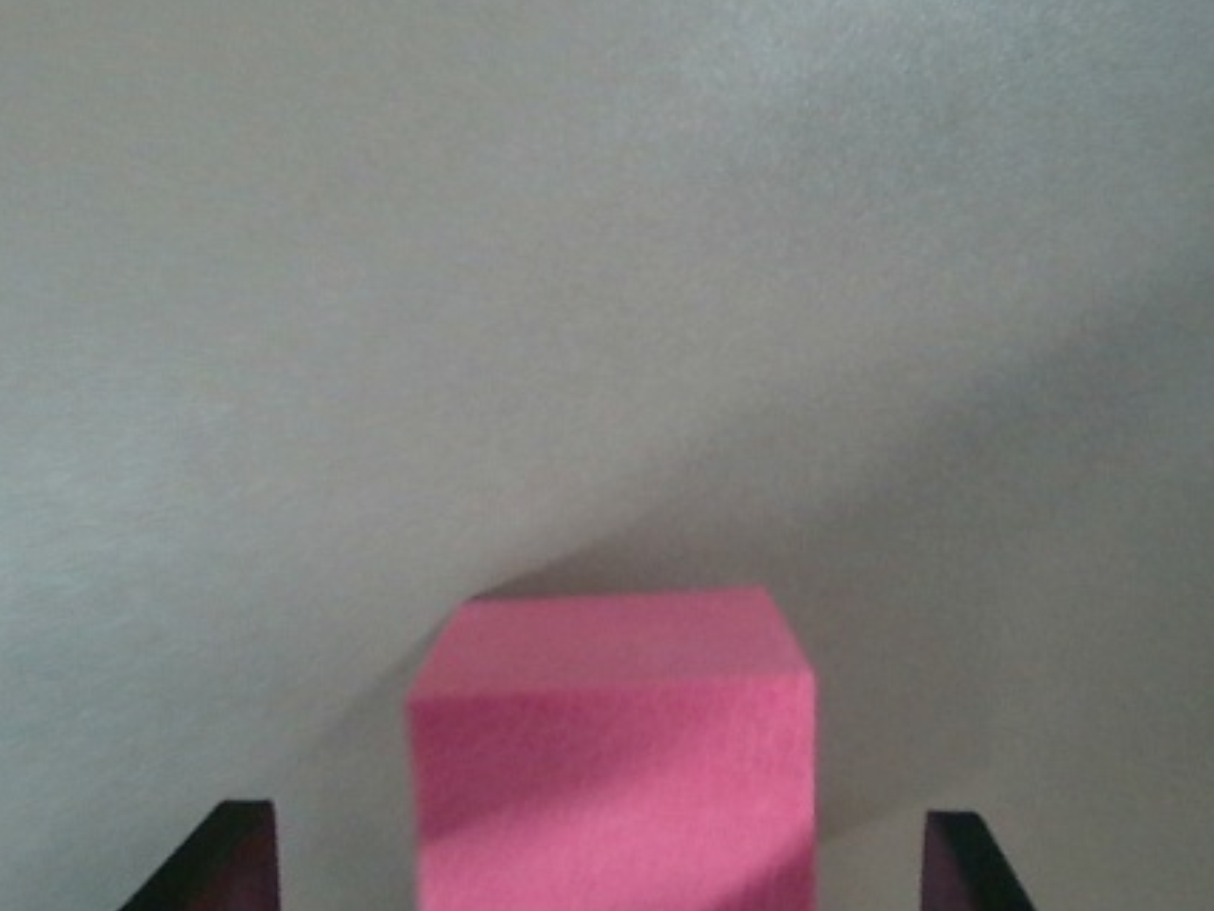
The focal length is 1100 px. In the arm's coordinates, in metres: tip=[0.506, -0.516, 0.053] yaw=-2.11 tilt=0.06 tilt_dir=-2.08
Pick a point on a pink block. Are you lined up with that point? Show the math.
Pink block: pixel (614, 747)
Spot straight below the gripper: (600, 864)
Gap right in the picture ≈ 0.002 m
Gap up in the picture ≈ 0.019 m
Picture right, in the arm's axes = (cos(yaw), sin(yaw)) = (cos(-2.11), sin(-2.11)) = (-0.513, -0.858)
Picture up, in the arm's axes = (-sin(yaw), cos(yaw)) = (0.858, -0.513)
Move = gap right × picture right + gap up × picture up = 0.002 × (-0.513, -0.858) + 0.019 × (0.858, -0.513) = (0.015, -0.011) m
Goal = tip + move = (0.506, -0.516) + (0.015, -0.011) = (0.521, -0.527) m
Length of the move = √(0.015² + (-0.011)²) = 0.019 m
Lined up (within 0.02 m)? 0.019 < 0.02, so yes
